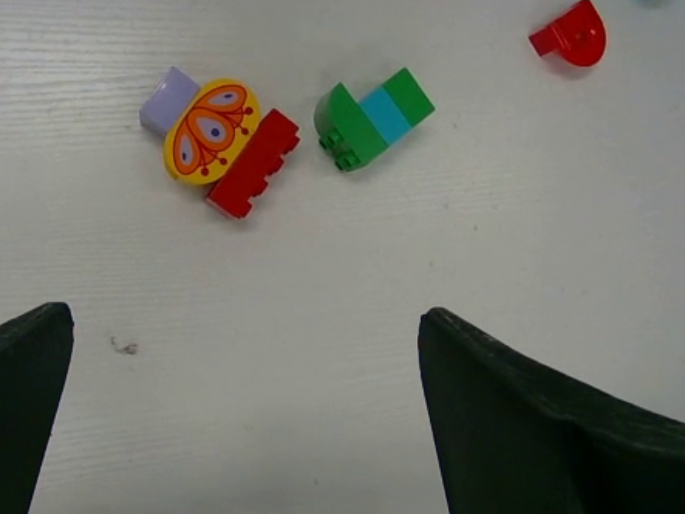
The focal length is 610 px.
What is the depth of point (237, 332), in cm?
36.6
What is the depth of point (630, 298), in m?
0.416
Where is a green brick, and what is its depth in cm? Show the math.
Location: (401, 85)
Edge pixels: (394, 76), (424, 117)
Size in the image = √((424 − 394)² + (117 − 76)²) = 51 px
Real size ≈ 3.0 cm
Distance = focal length × real size / size in the image = 610 × 3.0 / 51 = 35.9 cm
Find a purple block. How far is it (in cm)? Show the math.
Location: (161, 112)
Edge pixels: (148, 128), (187, 76)
Size in the image = √((187 − 148)² + (128 − 76)²) = 65 px
Real size ≈ 3.5 cm
Distance = focal length × real size / size in the image = 610 × 3.5 / 65 = 32.8 cm
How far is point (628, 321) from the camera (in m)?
0.416
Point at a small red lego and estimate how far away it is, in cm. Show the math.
Location: (575, 34)
Edge pixels: (558, 18), (590, 65)
Size in the image = √((590 − 558)² + (65 − 18)²) = 57 px
Real size ≈ 3.8 cm
Distance = focal length × real size / size in the image = 610 × 3.8 / 57 = 40.7 cm
